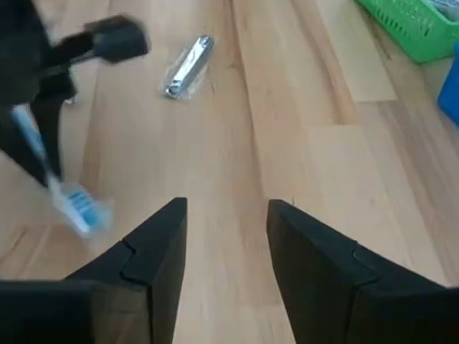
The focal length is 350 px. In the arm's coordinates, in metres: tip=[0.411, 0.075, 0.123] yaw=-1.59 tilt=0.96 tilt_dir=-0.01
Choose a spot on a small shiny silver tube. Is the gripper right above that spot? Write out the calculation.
Small shiny silver tube: pixel (188, 65)
Where the gripper would land: (220, 301)
Offset right in the image ≈ -0.022 m
Offset up in the image ≈ 0.199 m
Image right, in the arm's axes = (cos(yaw), sin(yaw)) = (cos(-1.59), sin(-1.59)) = (-0.019, -1.000)
Image up, in the arm's axes = (-sin(yaw), cos(yaw)) = (1.000, -0.019)
Move = offset right × image right + offset up × image up = -0.022 × (-0.019, -1.000) + 0.199 × (1.000, -0.019) = (0.199, 0.018) m
Target = tip + move = (0.411, 0.075) + (0.199, 0.018) = (0.610, 0.093) m
Distance to move = √(0.199² + 0.018²) = 0.200 m
Lined up (within 0.02 m)? 0.200 ≥ 0.02, so no
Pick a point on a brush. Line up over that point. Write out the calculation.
Brush: pixel (57, 188)
Where the gripper would land: (220, 301)
Offset right in the image ≈ -0.113 m
Offset up in the image ≈ 0.074 m
Image right, in the arm's axes = (cos(yaw), sin(yaw)) = (cos(-1.59), sin(-1.59)) = (-0.019, -1.000)
Image up, in the arm's axes = (-sin(yaw), cos(yaw)) = (1.000, -0.019)
Move = offset right × image right + offset up × image up = -0.113 × (-0.019, -1.000) + 0.074 × (1.000, -0.019) = (0.076, 0.112) m
Target = tip + move = (0.411, 0.075) + (0.076, 0.112) = (0.487, 0.187) m
Distance to move = √(0.076² + 0.112²) = 0.135 m
Lined up before the move (within 0.02 m)? 0.135 ≥ 0.02, so no
